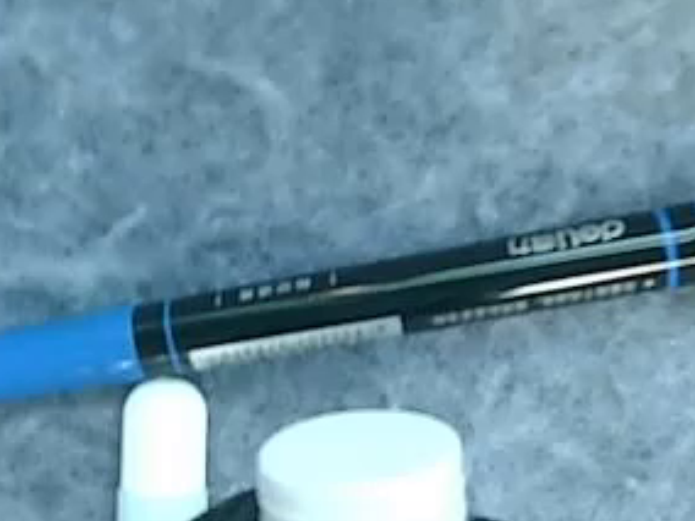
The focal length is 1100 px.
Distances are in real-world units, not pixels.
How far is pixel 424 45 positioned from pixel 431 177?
1.8 centimetres

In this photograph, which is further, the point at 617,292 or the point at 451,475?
the point at 617,292

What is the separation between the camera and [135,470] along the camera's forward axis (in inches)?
5.90

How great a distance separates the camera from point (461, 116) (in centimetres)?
15.2

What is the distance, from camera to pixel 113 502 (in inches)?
6.19

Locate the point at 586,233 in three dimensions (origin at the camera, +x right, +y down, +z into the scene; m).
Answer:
(0.032, -0.004, 0.144)

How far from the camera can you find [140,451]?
0.490 ft

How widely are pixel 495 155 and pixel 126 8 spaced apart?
0.174ft

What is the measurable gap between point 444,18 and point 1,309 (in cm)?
7.2

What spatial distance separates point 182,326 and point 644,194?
66mm

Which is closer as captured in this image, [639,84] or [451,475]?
[451,475]

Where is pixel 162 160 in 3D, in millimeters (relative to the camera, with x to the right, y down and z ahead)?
(-25, -13, 153)

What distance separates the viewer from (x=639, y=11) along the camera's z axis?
0.492ft

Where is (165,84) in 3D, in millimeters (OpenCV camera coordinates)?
(-24, -23, 152)

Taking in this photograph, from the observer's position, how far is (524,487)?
0.511 ft

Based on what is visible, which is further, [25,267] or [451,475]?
[25,267]

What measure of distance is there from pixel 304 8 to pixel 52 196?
42 millimetres

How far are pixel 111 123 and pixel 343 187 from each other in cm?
3.2

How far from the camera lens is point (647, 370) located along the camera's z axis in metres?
0.154

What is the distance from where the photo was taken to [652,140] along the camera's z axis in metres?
0.151

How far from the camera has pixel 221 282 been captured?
0.153 meters
